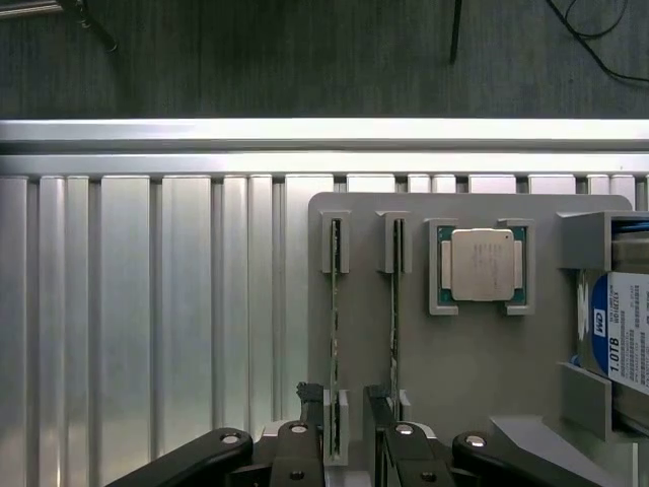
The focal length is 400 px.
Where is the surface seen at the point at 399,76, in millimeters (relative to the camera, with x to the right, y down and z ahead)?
(212, -482, 1118)

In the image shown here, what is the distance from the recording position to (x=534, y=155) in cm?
26.2

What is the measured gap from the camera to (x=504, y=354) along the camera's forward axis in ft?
0.823

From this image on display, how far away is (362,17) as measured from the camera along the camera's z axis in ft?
3.675

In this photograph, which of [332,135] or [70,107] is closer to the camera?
[332,135]

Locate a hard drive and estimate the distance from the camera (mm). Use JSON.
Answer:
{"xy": [624, 334], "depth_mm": 208}

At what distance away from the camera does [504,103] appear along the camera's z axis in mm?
1126

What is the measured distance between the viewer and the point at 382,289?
0.819 ft

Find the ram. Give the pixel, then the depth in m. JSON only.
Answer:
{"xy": [334, 304], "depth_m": 0.232}

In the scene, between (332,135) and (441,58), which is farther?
(441,58)

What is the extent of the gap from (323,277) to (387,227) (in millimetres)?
52

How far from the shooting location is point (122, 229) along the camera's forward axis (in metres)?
0.256

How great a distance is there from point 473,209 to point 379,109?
936 mm

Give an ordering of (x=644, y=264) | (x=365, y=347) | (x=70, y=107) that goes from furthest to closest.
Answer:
(x=70, y=107) → (x=365, y=347) → (x=644, y=264)

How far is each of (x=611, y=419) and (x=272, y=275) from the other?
211 millimetres

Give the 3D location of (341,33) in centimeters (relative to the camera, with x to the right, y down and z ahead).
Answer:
(4.9, -60.3, 111.6)

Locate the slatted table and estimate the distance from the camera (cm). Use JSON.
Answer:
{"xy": [152, 304], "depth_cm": 25.6}

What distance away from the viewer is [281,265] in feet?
0.851

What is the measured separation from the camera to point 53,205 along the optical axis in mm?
255

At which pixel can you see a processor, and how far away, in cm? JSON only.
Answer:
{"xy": [483, 264], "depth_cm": 23.8}

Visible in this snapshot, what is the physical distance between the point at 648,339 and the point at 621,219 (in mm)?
64

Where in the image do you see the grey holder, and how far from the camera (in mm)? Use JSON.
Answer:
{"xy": [477, 366], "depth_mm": 250}
